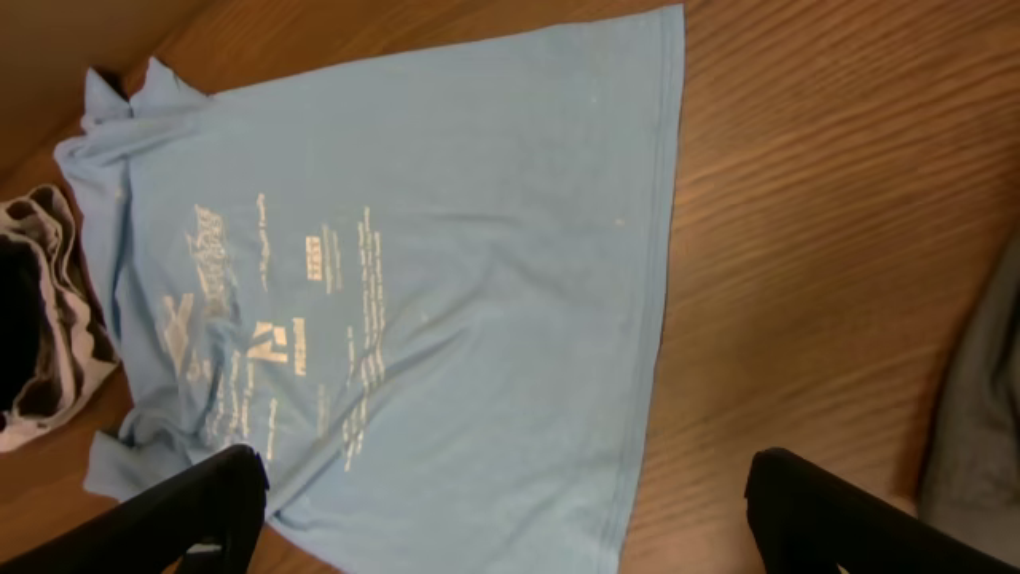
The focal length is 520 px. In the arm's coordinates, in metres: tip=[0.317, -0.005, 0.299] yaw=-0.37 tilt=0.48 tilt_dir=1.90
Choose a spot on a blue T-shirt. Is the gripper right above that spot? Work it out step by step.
Blue T-shirt: at (376, 230)
Spot straight below the gripper: (640, 306)
Gap right in the image: about -0.231 m
Gap up in the image: about 0.059 m
Image right, in the arm's axes = (cos(yaw), sin(yaw)) = (cos(-0.37), sin(-0.37)) = (0.932, -0.362)
Image up, in the arm's axes = (-sin(yaw), cos(yaw)) = (0.362, 0.932)
Move = gap right * image right + gap up * image up = -0.231 * (0.932, -0.362) + 0.059 * (0.362, 0.932) = (-0.194, 0.139) m
Target = tip + move = (0.317, -0.005) + (-0.194, 0.139) = (0.123, 0.134) m
Length of the move = sqrt((-0.194)^2 + 0.139^2) = 0.239 m
Lined up (within 0.02 m)? 0.239 >= 0.02, so no
